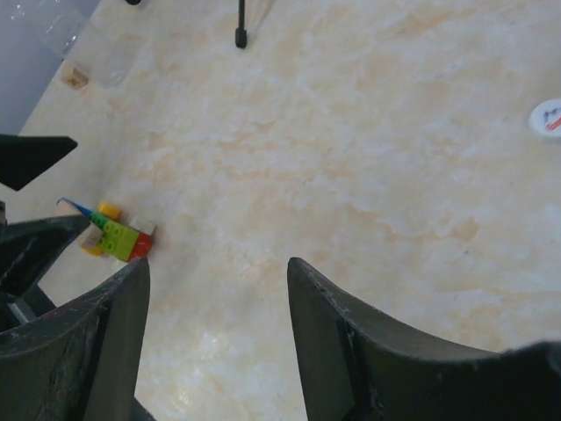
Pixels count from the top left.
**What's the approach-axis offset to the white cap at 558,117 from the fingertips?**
Approximately 5.8 inches.

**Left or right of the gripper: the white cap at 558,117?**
Right.

